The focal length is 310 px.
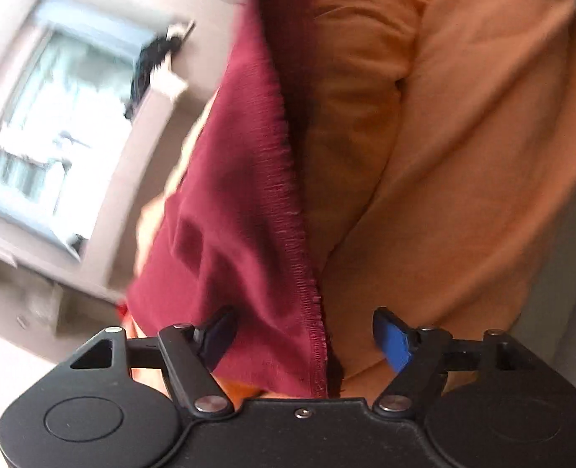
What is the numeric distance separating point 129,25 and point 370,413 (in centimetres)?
310.0

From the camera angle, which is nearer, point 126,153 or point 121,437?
point 121,437

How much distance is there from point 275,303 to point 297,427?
89 millimetres

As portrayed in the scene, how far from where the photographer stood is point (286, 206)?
0.14 meters

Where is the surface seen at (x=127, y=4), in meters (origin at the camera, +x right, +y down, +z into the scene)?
(-1.275, -1.793, 1.747)

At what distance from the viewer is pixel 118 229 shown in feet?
6.39

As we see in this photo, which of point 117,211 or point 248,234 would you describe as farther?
point 117,211

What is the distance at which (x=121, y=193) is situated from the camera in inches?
75.42

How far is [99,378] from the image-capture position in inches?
2.54

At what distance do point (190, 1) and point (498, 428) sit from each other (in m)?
2.62

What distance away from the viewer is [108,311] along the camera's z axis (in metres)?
2.62

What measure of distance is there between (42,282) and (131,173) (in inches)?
49.49

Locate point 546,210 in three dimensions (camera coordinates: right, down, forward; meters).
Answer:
(0.145, -0.014, 0.134)

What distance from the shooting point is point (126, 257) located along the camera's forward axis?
2.49m

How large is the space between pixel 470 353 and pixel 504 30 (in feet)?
0.71

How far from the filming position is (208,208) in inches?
5.76

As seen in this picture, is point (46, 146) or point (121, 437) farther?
point (46, 146)

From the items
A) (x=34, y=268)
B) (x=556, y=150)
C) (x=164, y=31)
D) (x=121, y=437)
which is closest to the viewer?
(x=121, y=437)

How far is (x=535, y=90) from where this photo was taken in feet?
0.45

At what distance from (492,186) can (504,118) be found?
0.05 meters

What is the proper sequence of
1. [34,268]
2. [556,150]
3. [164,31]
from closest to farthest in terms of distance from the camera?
[556,150], [34,268], [164,31]

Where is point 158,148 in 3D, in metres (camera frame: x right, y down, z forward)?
(-1.099, -0.723, 2.469)

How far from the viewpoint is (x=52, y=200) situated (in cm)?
230.4
